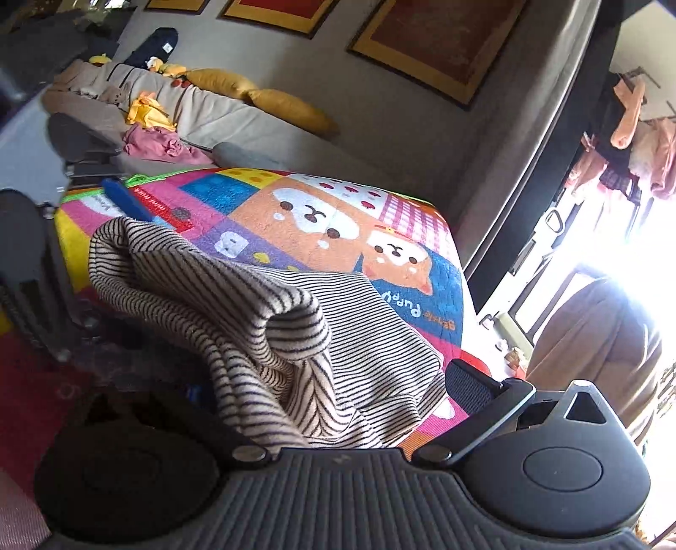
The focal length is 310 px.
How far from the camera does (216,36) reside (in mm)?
1354

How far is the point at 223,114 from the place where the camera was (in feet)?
4.134

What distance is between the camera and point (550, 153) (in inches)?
38.96

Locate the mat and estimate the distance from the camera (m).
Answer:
(296,202), 0.518 m

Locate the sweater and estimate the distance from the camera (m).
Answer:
(261,304), 0.126 m

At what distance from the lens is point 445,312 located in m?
0.486

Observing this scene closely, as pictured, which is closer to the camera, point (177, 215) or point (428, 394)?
point (428, 394)

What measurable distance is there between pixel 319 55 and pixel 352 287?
5.126ft

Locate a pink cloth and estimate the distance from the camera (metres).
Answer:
(156,145), 0.826 metres

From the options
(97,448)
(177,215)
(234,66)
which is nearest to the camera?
(97,448)

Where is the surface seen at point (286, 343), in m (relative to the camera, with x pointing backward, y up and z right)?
(-0.132, -0.024, -0.024)

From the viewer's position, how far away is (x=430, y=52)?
1.218 metres

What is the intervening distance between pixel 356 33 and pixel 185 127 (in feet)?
3.322

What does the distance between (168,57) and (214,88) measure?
2.491 ft

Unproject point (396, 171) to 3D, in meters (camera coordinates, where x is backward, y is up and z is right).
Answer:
(-1.423, 0.554, 0.261)

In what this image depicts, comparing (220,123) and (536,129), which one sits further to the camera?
(220,123)

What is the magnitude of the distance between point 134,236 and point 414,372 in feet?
0.831

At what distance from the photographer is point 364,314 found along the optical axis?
0.324 m

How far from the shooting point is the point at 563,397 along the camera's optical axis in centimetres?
7.8

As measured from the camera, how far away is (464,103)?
1.275m
